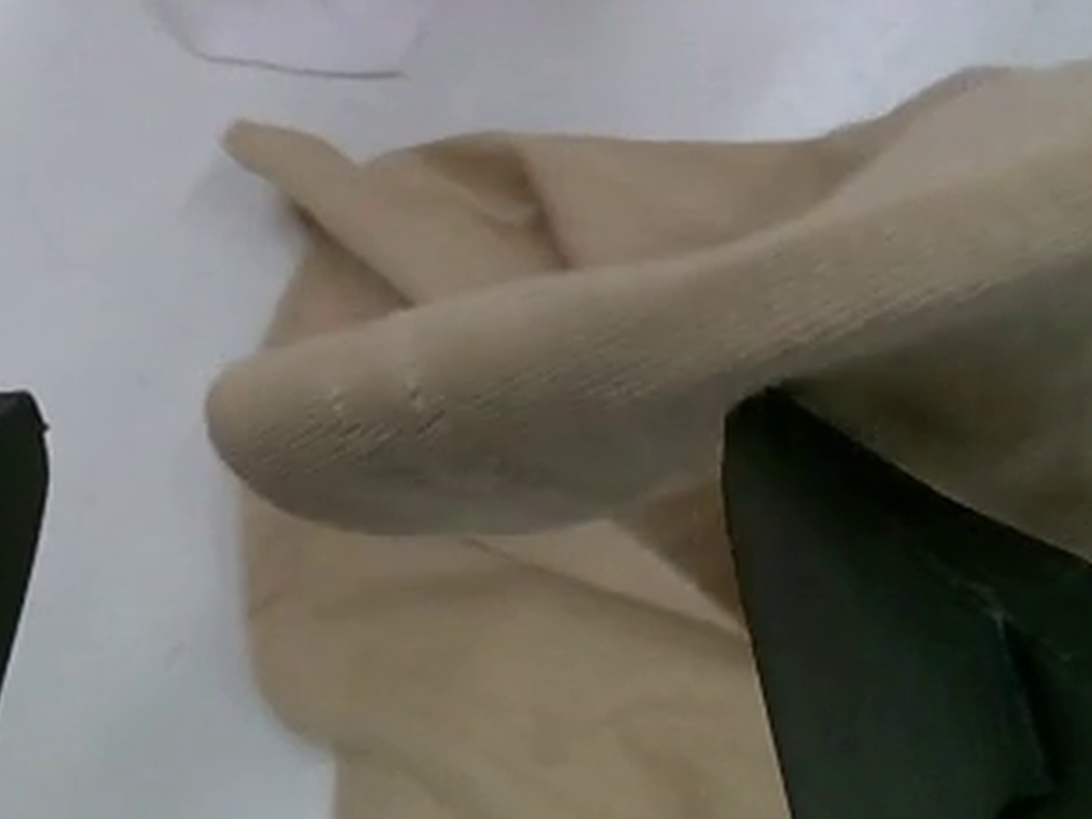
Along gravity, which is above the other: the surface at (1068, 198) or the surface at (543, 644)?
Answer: the surface at (1068, 198)
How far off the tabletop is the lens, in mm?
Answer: 439 mm
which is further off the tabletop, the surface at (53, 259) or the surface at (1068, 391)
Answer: the surface at (1068, 391)
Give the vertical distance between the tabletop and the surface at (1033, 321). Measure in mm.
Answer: 320 mm
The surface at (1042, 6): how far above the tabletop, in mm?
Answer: 0 mm
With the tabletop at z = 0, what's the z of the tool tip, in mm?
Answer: 299 mm
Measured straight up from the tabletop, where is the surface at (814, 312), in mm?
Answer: 325 mm
